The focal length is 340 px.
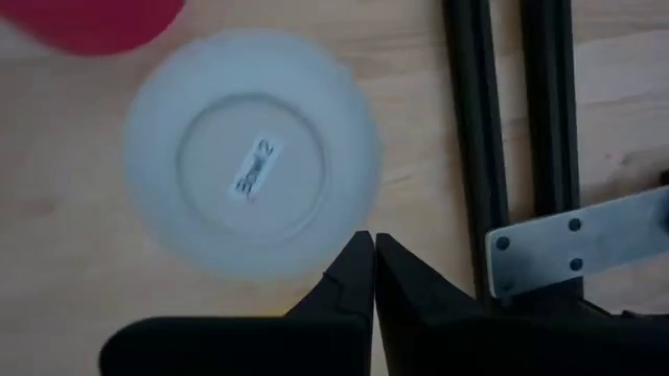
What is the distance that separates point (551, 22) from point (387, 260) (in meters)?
0.228

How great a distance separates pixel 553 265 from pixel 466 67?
15.4 cm

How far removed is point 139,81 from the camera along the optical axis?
19.8 cm

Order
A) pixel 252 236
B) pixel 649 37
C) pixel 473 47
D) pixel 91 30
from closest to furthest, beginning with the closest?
pixel 252 236 → pixel 91 30 → pixel 473 47 → pixel 649 37

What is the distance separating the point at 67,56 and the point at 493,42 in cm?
26.4

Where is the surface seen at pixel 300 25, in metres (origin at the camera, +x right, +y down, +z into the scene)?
(-0.022, -0.101, 0.208)

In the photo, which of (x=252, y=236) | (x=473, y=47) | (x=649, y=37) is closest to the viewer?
(x=252, y=236)

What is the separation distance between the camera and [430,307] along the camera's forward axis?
0.061 metres

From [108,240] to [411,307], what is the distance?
214 mm

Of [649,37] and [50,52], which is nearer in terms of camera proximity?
[50,52]

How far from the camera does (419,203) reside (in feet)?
0.792

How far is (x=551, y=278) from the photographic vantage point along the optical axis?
9.60 inches

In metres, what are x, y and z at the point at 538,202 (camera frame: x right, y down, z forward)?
(0.151, 0.009, 0.252)

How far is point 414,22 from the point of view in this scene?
0.720ft

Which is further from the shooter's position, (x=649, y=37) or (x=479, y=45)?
(x=649, y=37)

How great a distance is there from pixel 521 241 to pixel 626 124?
0.129m

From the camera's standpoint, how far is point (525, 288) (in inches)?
9.49

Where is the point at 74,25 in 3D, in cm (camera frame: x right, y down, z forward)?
(-13.7, -8.6, 17.7)

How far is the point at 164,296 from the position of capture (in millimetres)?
221

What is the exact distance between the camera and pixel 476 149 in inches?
8.99

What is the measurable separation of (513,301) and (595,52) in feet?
0.612

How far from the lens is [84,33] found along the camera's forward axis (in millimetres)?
182
